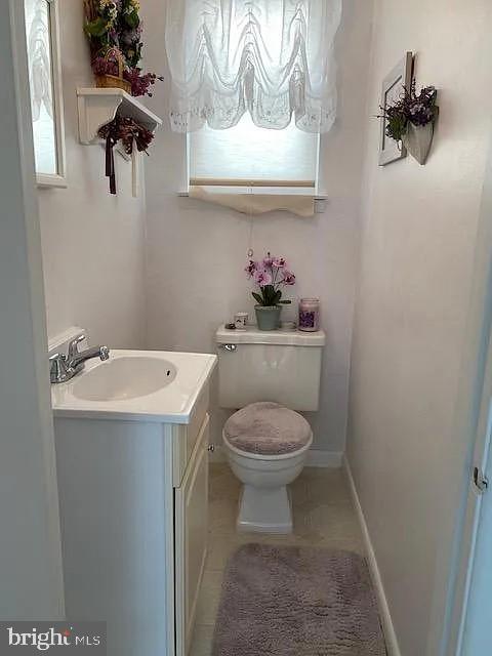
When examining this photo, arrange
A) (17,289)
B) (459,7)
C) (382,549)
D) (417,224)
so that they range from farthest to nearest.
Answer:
(382,549) > (417,224) > (459,7) > (17,289)

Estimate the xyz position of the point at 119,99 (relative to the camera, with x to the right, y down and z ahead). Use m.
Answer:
(-0.40, -0.72, 1.60)

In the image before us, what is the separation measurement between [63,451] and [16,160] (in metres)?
0.84

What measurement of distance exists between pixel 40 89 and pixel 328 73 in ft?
4.52

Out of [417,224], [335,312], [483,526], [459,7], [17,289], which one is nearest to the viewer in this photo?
[17,289]

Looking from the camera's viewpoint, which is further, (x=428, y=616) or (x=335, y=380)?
(x=335, y=380)

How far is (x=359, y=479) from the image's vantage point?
2.33 meters

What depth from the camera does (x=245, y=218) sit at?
8.23 ft

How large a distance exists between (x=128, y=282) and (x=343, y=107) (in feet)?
4.25

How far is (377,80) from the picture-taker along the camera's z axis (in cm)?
213

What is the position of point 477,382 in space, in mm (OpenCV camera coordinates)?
(433, 103, 947)

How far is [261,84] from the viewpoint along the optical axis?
2.25 metres

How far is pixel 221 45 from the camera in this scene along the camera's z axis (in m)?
2.21

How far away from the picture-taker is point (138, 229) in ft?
7.93

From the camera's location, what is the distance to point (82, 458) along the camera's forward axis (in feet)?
4.26

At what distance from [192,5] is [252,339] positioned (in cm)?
150

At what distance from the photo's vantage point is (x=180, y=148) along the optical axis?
2.45m

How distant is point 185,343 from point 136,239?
24.0 inches

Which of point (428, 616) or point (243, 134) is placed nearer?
point (428, 616)

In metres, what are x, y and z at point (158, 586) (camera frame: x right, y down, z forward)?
(-0.24, 0.70, 1.36)

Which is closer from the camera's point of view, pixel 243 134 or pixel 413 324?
pixel 413 324

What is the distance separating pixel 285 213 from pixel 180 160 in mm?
571

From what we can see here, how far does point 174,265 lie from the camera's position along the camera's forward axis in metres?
2.57
